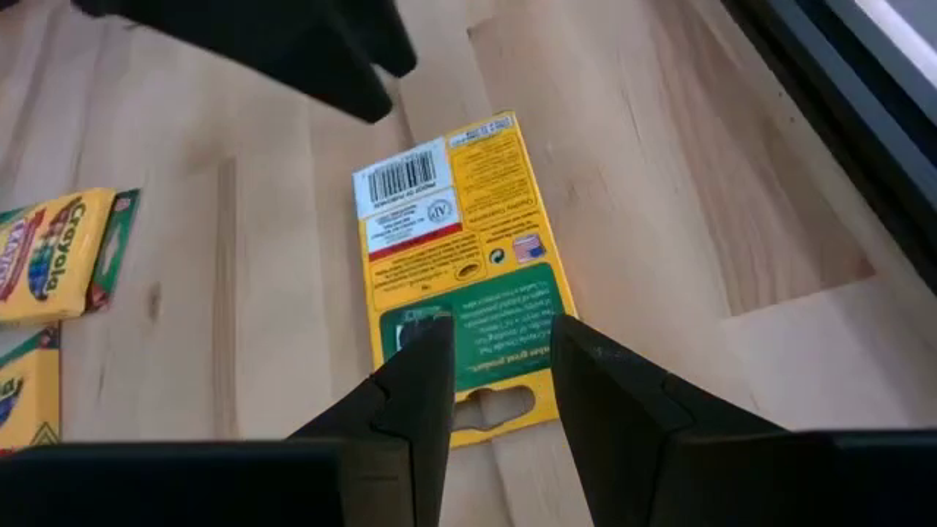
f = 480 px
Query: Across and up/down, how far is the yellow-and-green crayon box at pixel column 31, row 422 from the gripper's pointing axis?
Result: 20.1cm to the left and 8.4cm down.
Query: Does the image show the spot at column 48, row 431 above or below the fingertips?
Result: Below.
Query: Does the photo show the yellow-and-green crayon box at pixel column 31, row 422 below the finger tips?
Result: Yes.
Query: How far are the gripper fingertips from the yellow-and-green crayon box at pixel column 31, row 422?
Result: 23.0cm.
